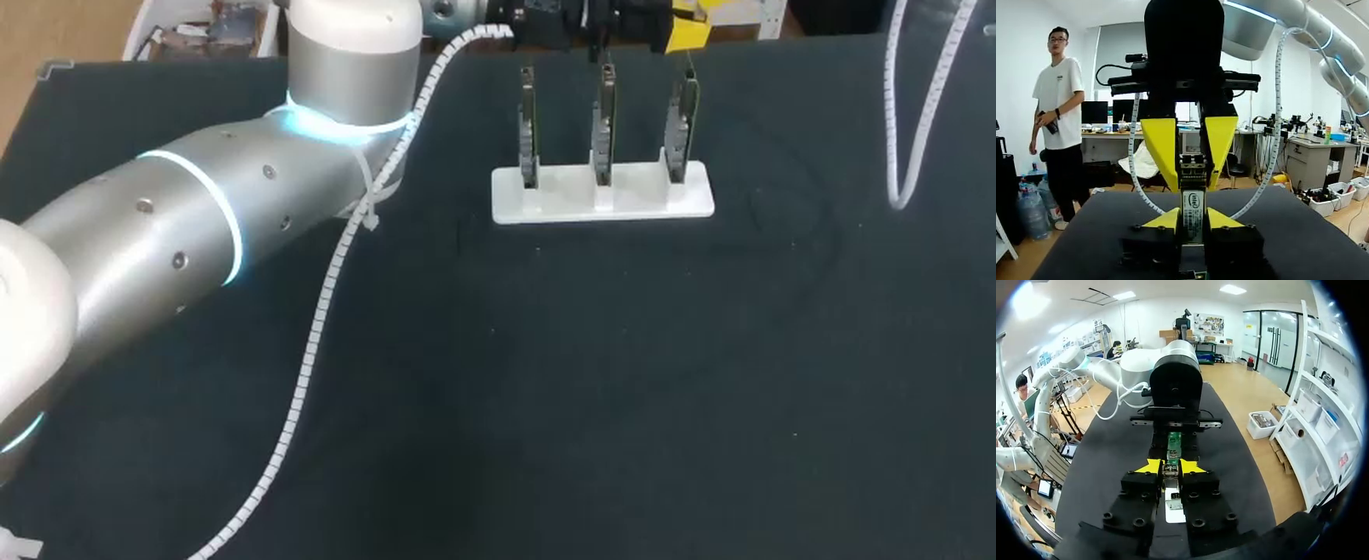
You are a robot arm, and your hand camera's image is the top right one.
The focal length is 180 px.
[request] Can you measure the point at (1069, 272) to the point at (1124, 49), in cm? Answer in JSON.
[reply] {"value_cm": 328.3}
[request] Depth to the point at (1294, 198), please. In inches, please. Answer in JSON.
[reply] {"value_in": 19.4}
